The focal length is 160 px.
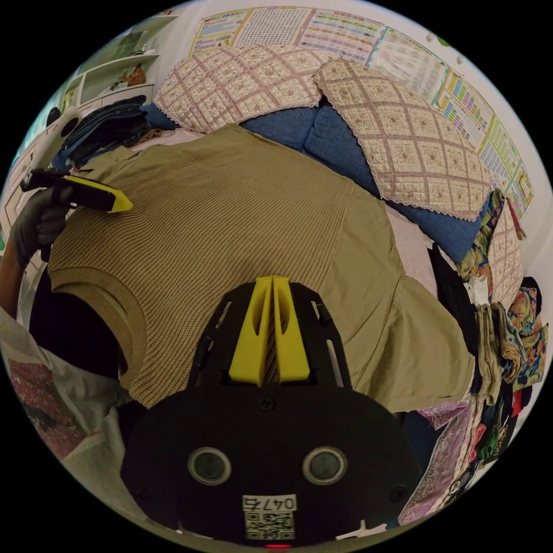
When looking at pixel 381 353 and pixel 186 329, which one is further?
pixel 381 353

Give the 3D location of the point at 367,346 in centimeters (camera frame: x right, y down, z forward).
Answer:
(14.6, 10.7, 22.9)

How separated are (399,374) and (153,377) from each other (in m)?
0.37

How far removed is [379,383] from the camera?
209 mm

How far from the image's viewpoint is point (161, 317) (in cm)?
17.3

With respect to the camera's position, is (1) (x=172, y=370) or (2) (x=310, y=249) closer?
(1) (x=172, y=370)

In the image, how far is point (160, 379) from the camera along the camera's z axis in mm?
129

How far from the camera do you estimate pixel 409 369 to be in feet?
0.74

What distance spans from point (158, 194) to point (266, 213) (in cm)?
23.9

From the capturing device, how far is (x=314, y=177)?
0.47 metres

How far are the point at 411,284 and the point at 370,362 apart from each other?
20.5 centimetres

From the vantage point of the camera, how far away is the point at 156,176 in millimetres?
282

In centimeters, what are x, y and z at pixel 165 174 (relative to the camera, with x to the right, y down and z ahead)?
(-28.4, -26.6, 29.4)

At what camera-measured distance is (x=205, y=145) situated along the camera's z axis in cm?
42.5

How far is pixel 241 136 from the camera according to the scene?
514 millimetres

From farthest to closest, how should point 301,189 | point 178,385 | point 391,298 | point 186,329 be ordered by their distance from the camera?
point 301,189 > point 391,298 > point 186,329 > point 178,385

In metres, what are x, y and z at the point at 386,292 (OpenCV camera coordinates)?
(0.209, 0.022, 0.273)

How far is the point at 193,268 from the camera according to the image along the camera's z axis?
217 mm

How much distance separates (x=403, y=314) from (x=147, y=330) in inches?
16.08

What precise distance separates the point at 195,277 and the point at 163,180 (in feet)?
0.96

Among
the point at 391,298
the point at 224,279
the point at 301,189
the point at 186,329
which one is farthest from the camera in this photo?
the point at 301,189

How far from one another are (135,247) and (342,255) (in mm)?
366

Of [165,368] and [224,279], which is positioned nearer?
[165,368]
